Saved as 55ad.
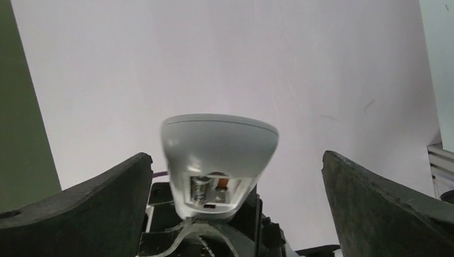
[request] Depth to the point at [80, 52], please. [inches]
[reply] 30.5 in.
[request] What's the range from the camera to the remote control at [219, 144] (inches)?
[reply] 4.3 in.
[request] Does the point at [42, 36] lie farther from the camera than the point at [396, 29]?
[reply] Yes.
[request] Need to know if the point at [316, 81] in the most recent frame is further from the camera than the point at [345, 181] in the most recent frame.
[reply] Yes.
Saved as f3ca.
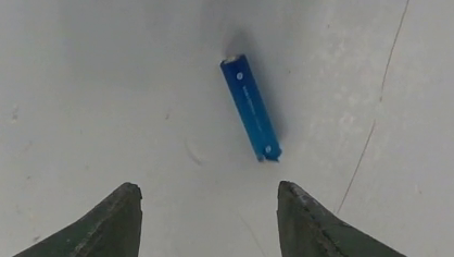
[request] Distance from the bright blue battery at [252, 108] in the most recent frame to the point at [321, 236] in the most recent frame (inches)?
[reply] 3.5 in.
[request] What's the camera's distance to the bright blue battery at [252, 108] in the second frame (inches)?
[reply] 7.1 in.
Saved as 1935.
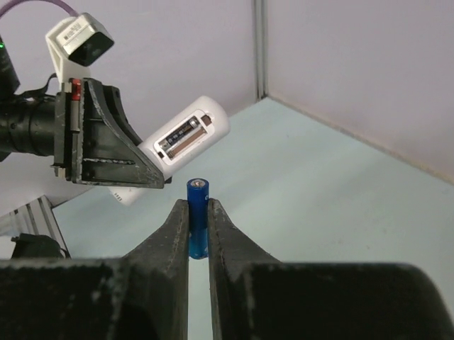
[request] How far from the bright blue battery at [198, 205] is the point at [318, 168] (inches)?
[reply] 24.8 in.
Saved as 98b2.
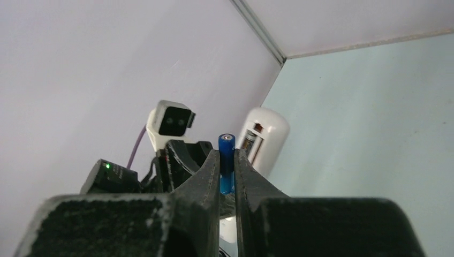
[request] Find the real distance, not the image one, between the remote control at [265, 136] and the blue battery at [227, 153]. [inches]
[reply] 3.1 in.
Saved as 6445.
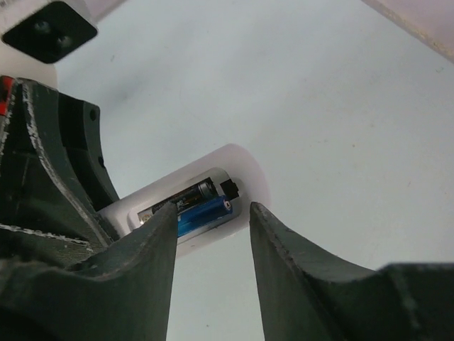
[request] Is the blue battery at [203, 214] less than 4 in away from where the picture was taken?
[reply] No.
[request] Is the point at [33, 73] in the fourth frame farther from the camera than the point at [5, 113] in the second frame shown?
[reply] Yes.
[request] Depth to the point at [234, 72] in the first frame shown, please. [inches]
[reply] 28.5 in.
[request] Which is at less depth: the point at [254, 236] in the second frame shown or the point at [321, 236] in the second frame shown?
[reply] The point at [321, 236] in the second frame shown.
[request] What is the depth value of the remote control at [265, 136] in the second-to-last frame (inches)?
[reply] 8.2 in.
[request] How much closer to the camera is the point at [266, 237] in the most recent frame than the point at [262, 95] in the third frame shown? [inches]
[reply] 36.9 in.
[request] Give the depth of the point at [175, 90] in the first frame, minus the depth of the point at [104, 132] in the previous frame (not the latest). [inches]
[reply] 5.0 in.
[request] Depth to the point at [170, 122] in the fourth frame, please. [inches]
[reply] 11.9 in.
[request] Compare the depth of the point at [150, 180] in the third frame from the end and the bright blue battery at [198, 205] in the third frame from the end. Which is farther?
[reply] The point at [150, 180] in the third frame from the end.
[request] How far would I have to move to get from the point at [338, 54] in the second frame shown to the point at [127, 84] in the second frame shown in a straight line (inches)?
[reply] 3.2 in.
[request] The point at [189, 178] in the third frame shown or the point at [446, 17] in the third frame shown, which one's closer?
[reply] The point at [446, 17] in the third frame shown.
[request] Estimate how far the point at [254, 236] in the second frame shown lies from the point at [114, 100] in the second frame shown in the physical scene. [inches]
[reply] 3.3 in.
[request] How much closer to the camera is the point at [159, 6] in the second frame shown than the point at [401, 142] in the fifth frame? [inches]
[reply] 13.8 in.
